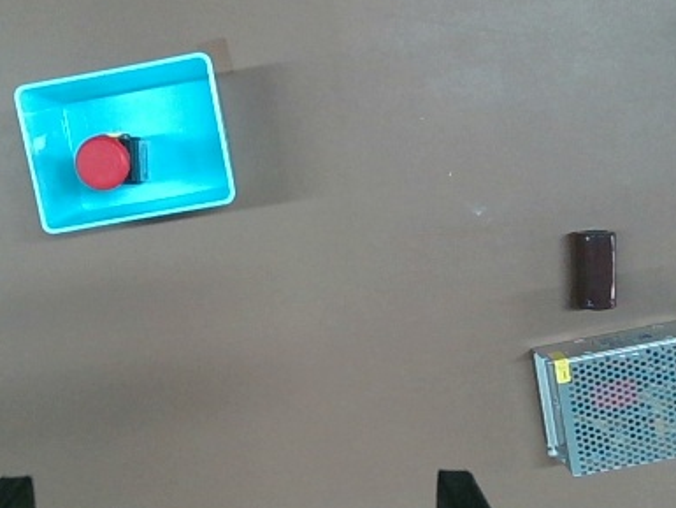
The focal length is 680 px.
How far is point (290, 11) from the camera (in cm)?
54.4
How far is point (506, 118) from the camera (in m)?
0.550
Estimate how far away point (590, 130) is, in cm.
54.9
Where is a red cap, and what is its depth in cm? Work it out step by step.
Pixel: (104, 155)
Edge pixels: (76, 162), (129, 162)
Size in pixels = 129 - 76 = 53 px
Real size ≈ 3.7 cm
Depth = focal length * real size / size in pixels = 680 * 3.7 / 53 = 47.5 cm
